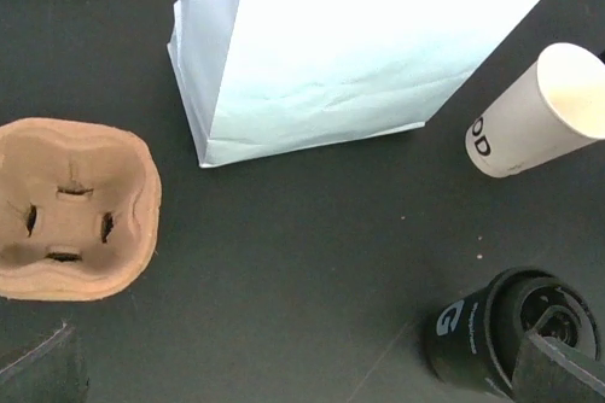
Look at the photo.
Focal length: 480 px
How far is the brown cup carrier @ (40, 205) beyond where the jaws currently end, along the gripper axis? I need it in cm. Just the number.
20
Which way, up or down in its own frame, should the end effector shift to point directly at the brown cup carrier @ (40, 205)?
down
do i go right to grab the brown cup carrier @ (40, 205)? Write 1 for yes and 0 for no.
0
